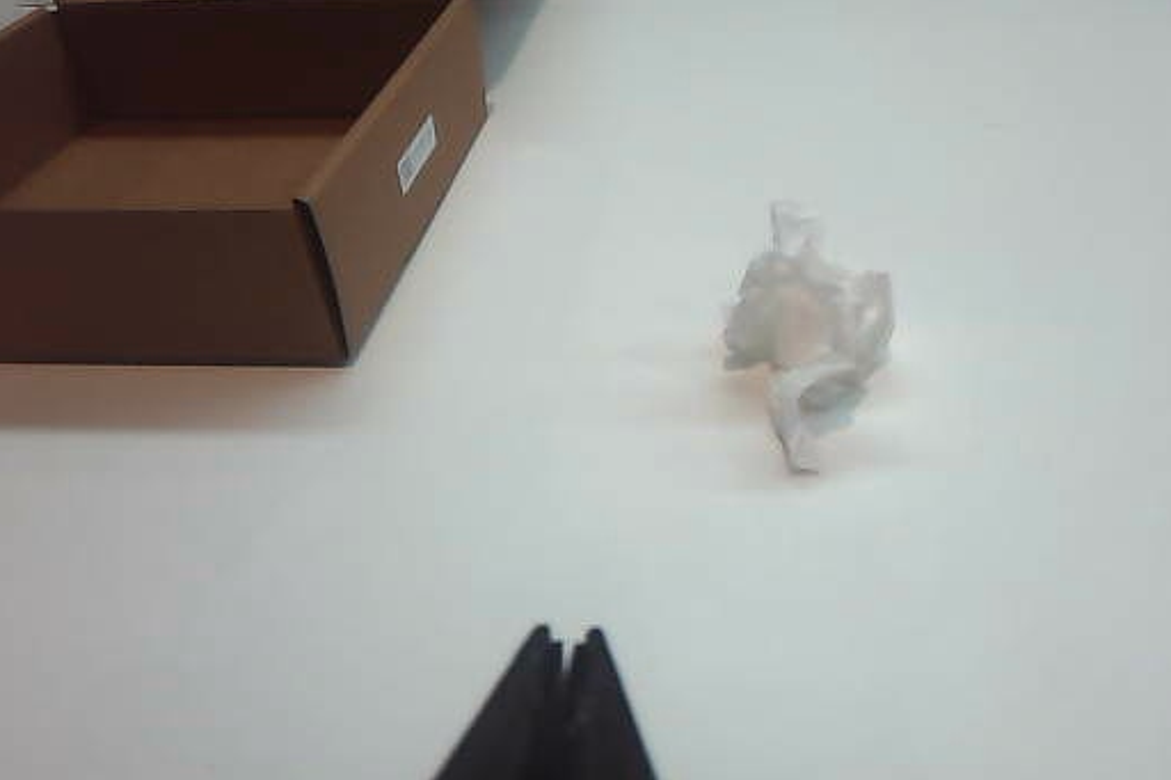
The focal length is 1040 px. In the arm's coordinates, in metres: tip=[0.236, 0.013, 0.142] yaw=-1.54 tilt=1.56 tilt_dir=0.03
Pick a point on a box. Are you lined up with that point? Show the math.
Box: pixel (193, 165)
Going straight down, the gripper lands: below the picture
Error right in the picture ≈ -0.214 m
Error up in the picture ≈ 0.348 m
Picture right, in the arm's axes = (cos(yaw), sin(yaw)) = (cos(-1.54), sin(-1.54)) = (0.031, -1.000)
Picture up, in the arm's axes = (-sin(yaw), cos(yaw)) = (1.000, 0.031)
Move = error right × picture right + error up × picture up = -0.214 × (0.031, -1.000) + 0.348 × (1.000, 0.031) = (0.341, 0.225) m
New position = tip + move = (0.236, 0.013) + (0.341, 0.225) = (0.577, 0.238) m
Length of the move = √(0.341² + 0.225²) = 0.409 m
Lined up (within 0.02 m)? 0.409 ≥ 0.02, so no
